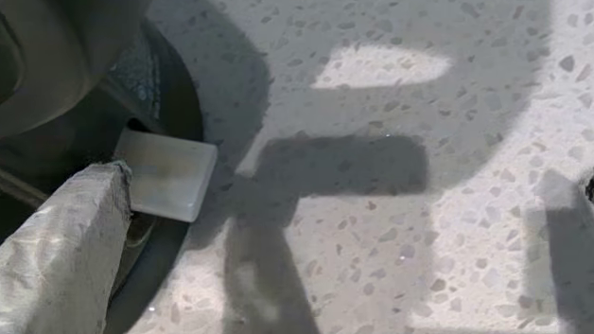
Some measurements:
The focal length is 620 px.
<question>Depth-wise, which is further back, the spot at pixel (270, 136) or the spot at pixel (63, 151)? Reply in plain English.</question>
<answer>The more distant is the spot at pixel (270, 136).</answer>
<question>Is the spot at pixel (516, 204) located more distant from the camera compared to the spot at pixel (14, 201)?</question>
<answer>yes</answer>
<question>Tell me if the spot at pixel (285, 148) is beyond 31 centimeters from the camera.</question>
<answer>no</answer>
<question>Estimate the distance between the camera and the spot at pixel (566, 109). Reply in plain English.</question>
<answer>That's 16.0 centimeters.</answer>
